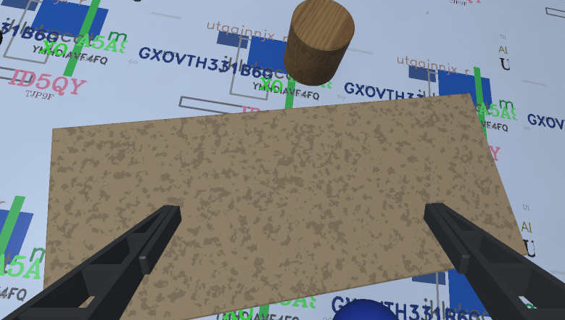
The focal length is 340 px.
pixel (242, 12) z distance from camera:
27.1cm
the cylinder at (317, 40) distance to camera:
21.5cm
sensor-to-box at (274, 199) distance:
16.9cm
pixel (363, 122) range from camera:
18.9cm
